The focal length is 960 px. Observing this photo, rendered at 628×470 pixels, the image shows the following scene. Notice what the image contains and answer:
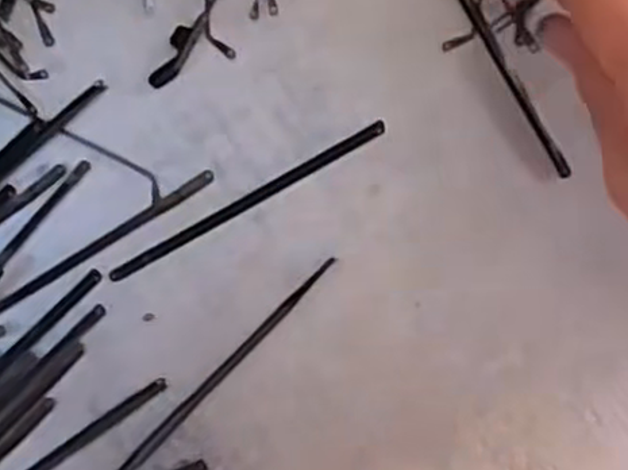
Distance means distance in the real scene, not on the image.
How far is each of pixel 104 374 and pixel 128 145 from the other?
7.4 centimetres

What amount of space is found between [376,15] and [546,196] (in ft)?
0.26

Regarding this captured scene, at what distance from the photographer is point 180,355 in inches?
11.92

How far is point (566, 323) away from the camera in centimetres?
30.8

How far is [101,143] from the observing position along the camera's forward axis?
311 mm

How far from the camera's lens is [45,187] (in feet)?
1.01

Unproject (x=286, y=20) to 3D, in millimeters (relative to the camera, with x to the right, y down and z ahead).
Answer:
(-9, -70, 315)

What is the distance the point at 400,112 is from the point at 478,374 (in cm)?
8.7

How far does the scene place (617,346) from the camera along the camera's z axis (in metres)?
0.31

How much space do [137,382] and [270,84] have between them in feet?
0.34

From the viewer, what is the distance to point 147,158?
311mm

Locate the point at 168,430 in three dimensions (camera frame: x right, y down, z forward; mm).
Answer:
(-46, 61, 300)

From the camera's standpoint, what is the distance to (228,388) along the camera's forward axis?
11.91 inches

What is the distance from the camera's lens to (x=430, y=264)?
0.31 meters

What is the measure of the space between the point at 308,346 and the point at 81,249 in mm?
79

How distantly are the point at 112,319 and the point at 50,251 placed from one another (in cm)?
2.9

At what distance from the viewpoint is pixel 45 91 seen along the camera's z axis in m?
0.31

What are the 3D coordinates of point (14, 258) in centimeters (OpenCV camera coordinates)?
(-9.5, 0.7, 30.2)
